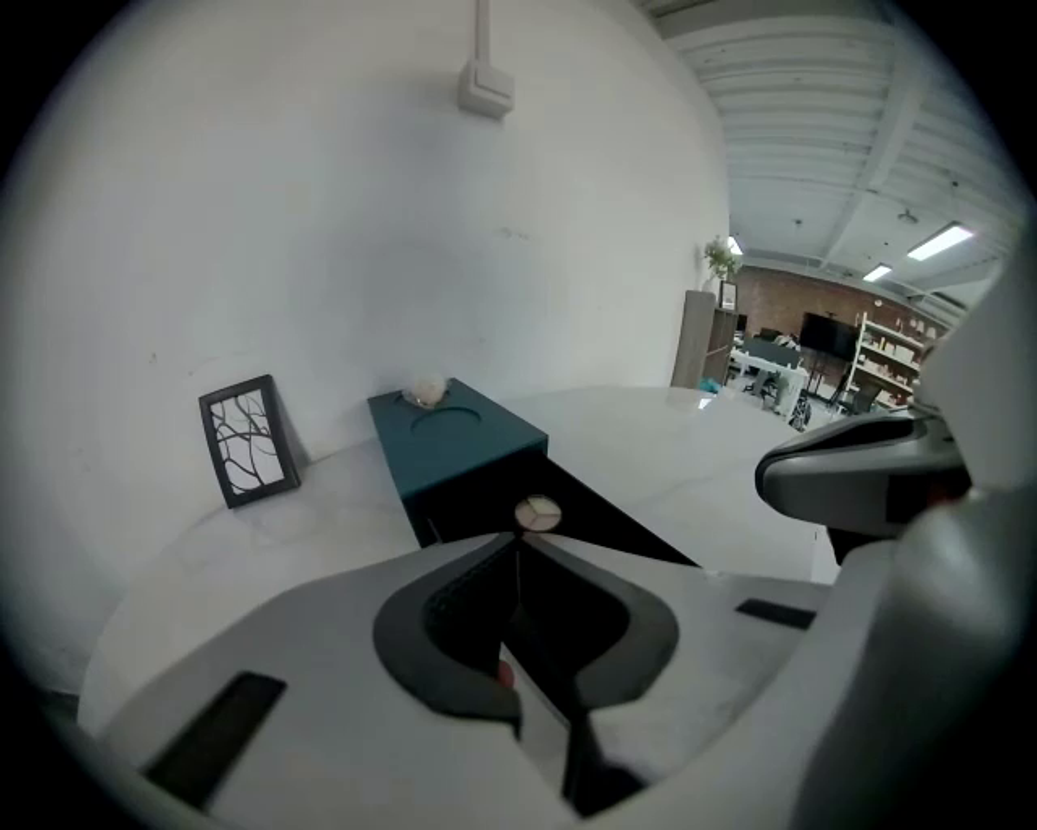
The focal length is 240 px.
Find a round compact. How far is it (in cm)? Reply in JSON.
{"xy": [540, 514], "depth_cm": 21.0}
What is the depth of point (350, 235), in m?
0.243
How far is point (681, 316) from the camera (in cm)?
92.4
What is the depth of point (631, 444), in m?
0.354
